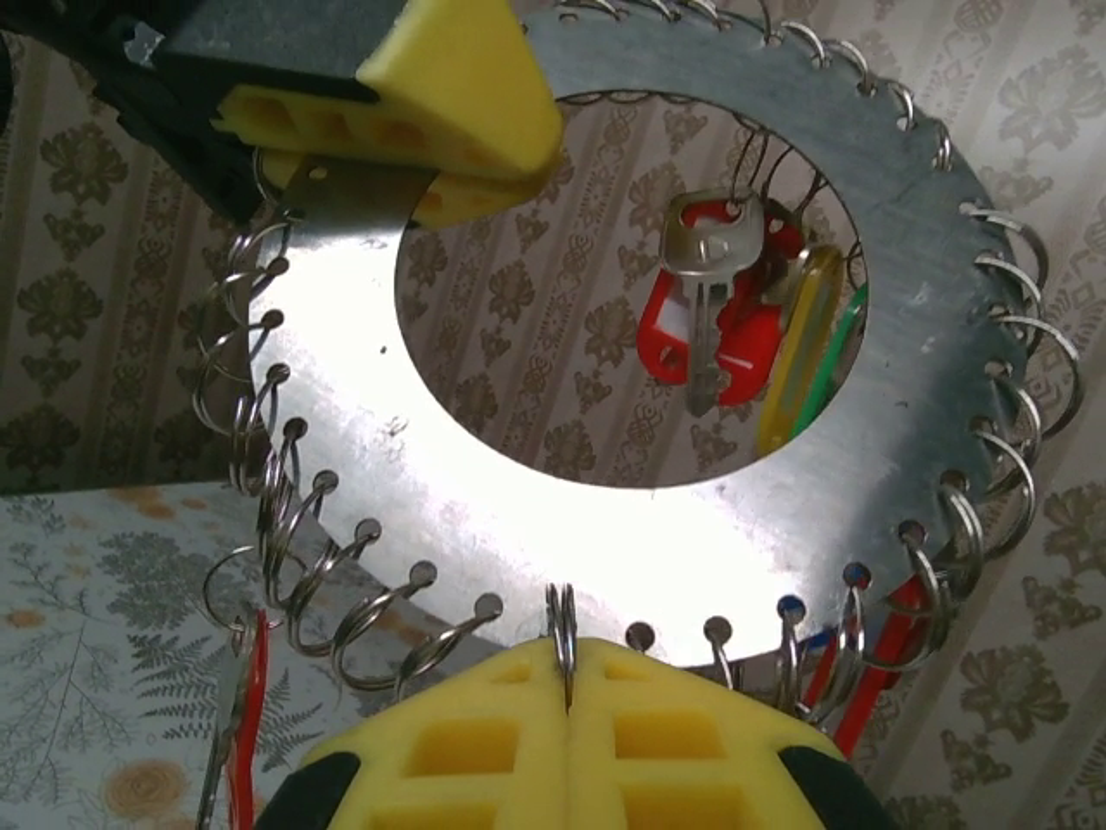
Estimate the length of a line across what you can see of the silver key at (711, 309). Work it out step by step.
True size ≈ 5.1 cm
Opposite edges: (711, 191), (711, 407)
Size in pixels = 407 − 191 = 216 px
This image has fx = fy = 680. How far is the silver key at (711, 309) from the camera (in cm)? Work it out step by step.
Depth = focal length × true size ÷ size in pixels = 680 × 5.1 ÷ 216 = 16.1 cm
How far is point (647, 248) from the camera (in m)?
0.671
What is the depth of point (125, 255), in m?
0.660
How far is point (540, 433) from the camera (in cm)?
74.0
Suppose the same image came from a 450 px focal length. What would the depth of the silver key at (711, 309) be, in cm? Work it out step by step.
Depth = focal length × true size ÷ size in pixels = 450 × 5.1 ÷ 216 = 10.6 cm
